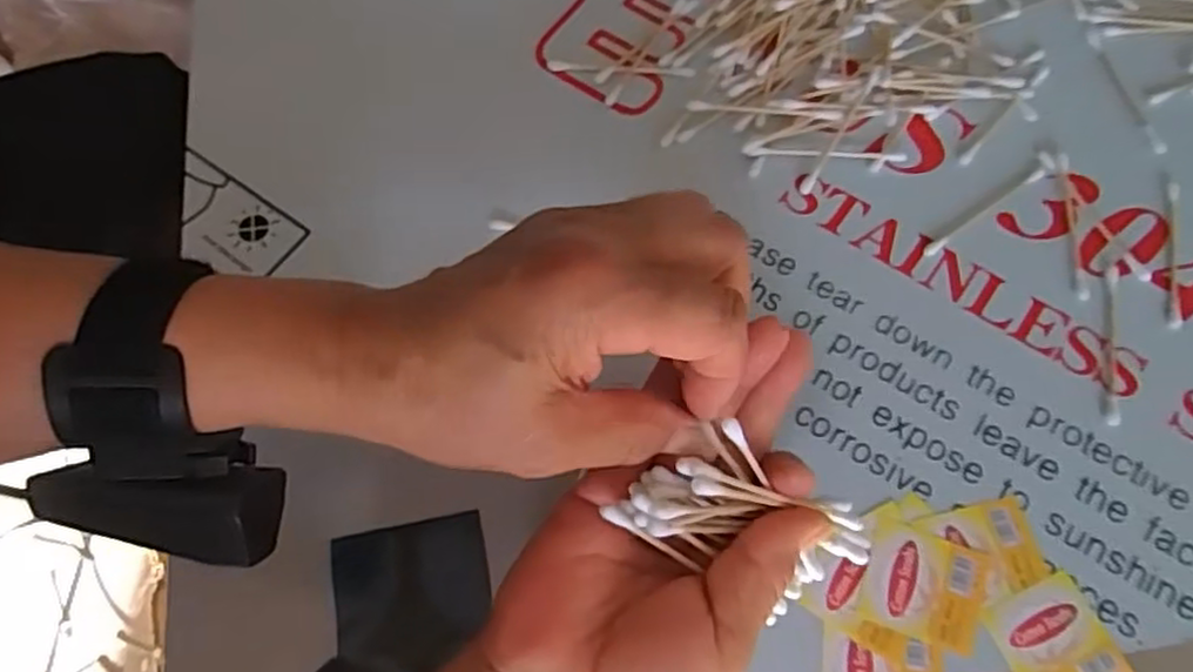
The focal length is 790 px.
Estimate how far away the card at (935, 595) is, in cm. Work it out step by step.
Edges: (867, 570), (984, 602)
Actual size ≈ 4.6 cm
Size in pixels = √((984 - 867)² + (602 - 570)²) = 121 px
Distance from the camera = focal length × actual size / size in pixels = 790 × 4.6 / 121 = 30.0 cm
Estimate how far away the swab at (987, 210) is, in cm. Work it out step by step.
Edges: (922, 256), (1043, 169)
Actual size ≈ 6.7 cm
Size in pixels = √((1043 - 922)² + (256 - 169)²) = 149 px
Distance from the camera = focal length × actual size / size in pixels = 790 × 6.7 / 149 = 35.5 cm
